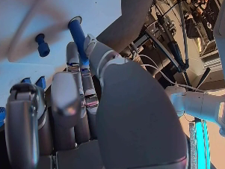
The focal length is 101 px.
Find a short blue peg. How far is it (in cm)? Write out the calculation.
Position in the image: (42, 45)
Edges: (38, 34), (46, 56)
Apparent span = sqrt((46 - 38)^2 + (56 - 34)^2) = 23 px
Real span ≈ 2.4 cm
Depth = focal length * real span / apparent span = 101 * 2.4 / 23 = 10.5 cm
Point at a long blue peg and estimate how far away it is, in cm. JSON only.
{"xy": [78, 40], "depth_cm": 12.6}
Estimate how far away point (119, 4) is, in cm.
18.4
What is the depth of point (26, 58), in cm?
11.1
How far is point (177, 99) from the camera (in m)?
0.391
